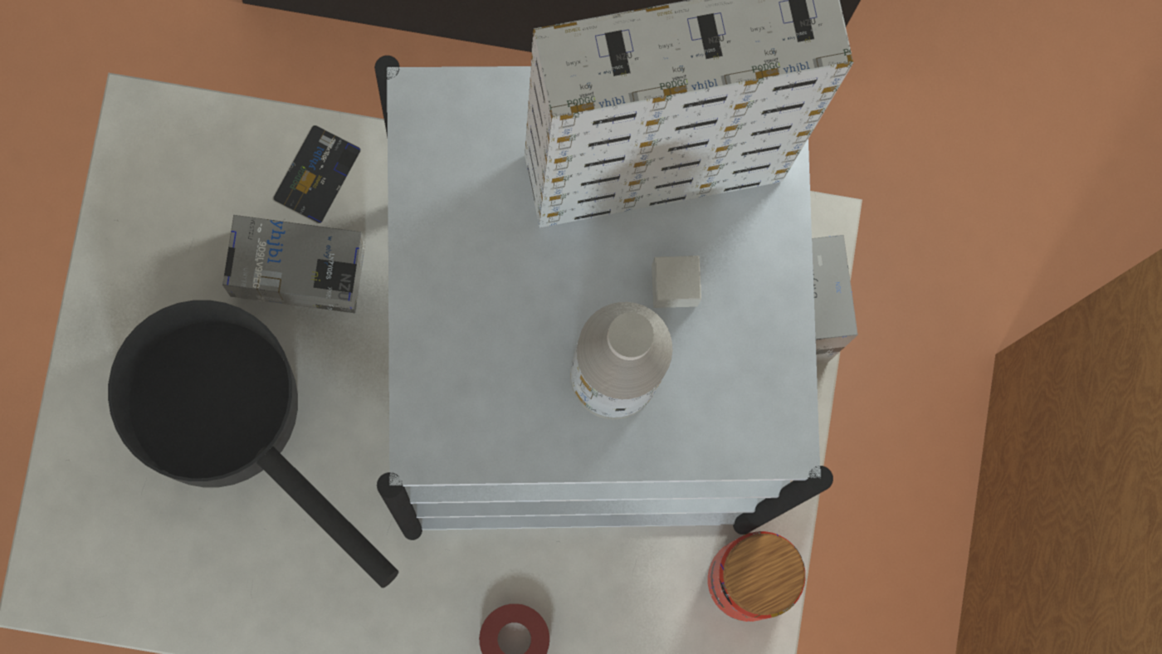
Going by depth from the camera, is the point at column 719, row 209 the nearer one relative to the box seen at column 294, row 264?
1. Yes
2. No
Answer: 1
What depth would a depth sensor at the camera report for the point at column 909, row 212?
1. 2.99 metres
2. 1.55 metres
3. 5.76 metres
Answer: 1
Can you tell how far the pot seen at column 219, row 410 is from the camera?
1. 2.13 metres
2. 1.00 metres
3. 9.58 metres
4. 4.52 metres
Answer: 1
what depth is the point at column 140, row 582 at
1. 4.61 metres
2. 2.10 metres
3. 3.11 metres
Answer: 2
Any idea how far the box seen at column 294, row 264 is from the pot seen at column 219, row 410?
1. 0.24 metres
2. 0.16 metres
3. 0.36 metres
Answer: 2
